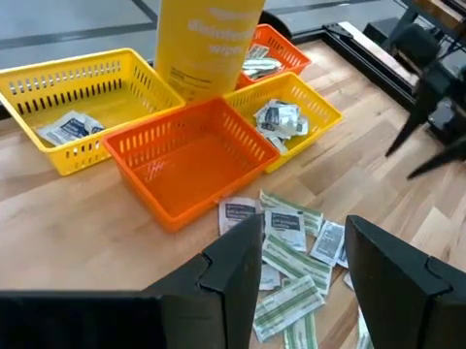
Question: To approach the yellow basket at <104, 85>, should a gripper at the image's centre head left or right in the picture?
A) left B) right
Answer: A) left

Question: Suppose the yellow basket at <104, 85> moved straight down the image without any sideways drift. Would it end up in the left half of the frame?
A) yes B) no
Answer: A) yes

